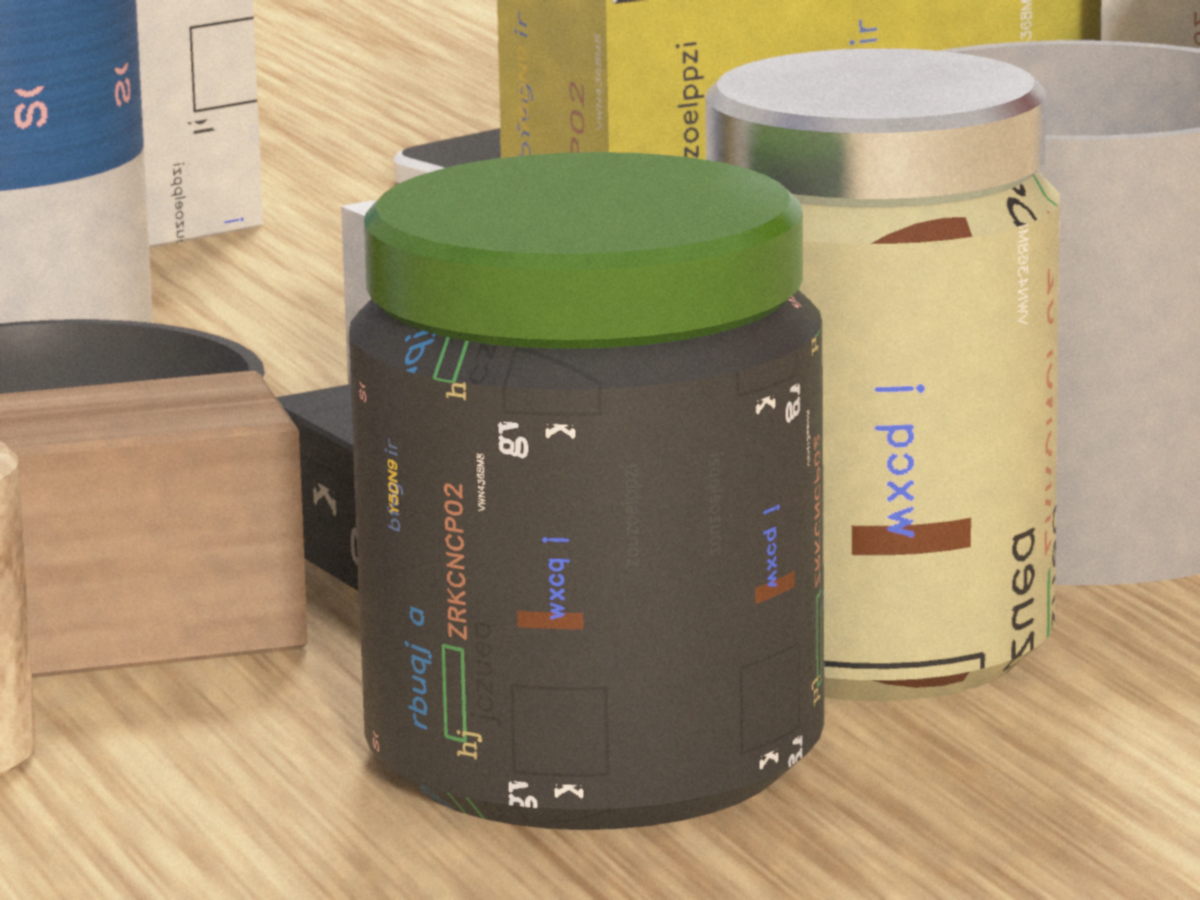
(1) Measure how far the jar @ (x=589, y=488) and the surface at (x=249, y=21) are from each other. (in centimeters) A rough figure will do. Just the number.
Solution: 40
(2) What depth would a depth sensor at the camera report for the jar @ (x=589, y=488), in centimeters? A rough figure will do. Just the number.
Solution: 67
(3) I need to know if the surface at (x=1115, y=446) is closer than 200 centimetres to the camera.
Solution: Yes
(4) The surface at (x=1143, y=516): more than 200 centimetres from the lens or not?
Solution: No
